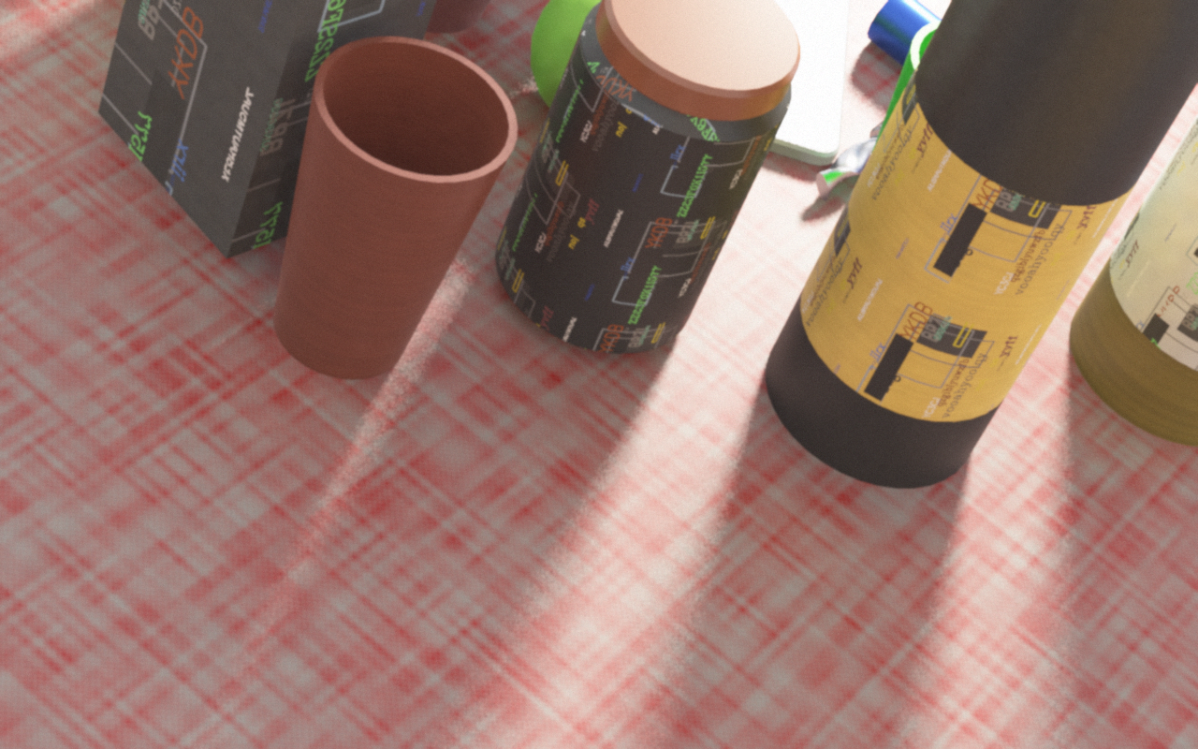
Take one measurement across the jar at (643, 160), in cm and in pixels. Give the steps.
Actual size ≈ 7.8 cm
Endpoints: (545, 121), (744, 200)
Size in pixels = √((744 - 545)² + (200 - 121)²) = 214 px
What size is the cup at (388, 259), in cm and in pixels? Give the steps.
Actual size ≈ 12.6 cm
Endpoints: (367, 378), (427, 42)
Size in pixels = √((427 - 367)² + (378 - 42)²) = 341 px
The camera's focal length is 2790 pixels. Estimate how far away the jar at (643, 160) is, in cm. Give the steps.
Depth = focal length · actual size / size in pixels = 2790 · 7.8 / 214 = 101.7 cm
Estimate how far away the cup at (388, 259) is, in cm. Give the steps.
Depth = focal length · actual size / size in pixels = 2790 · 12.6 / 341 = 103.1 cm
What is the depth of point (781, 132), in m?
1.18
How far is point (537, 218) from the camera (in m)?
1.04
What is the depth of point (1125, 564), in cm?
107.8
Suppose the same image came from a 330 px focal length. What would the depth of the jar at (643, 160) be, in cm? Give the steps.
Depth = focal length · actual size / size in pixels = 330 · 7.8 / 214 = 12.0 cm
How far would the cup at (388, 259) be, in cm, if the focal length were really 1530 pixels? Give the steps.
Depth = focal length · actual size / size in pixels = 1530 · 12.6 / 341 = 56.5 cm
